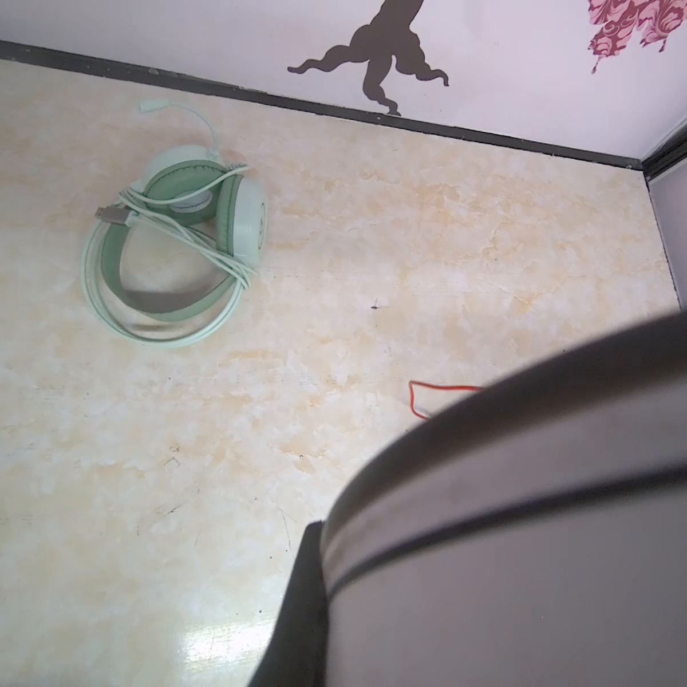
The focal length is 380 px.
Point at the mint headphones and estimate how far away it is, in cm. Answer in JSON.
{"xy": [186, 189], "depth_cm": 41.8}
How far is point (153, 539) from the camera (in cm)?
40.0
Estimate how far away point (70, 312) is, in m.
0.437
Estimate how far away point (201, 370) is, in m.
0.455
